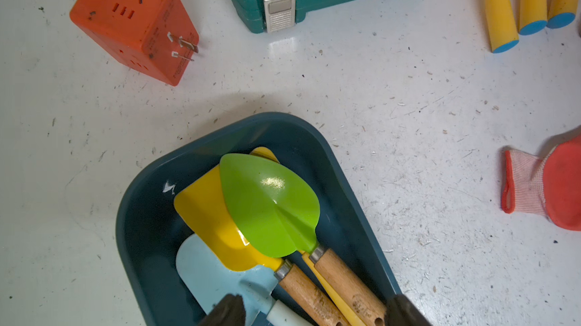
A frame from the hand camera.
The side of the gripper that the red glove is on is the right.
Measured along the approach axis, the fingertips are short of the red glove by 16.8 cm.
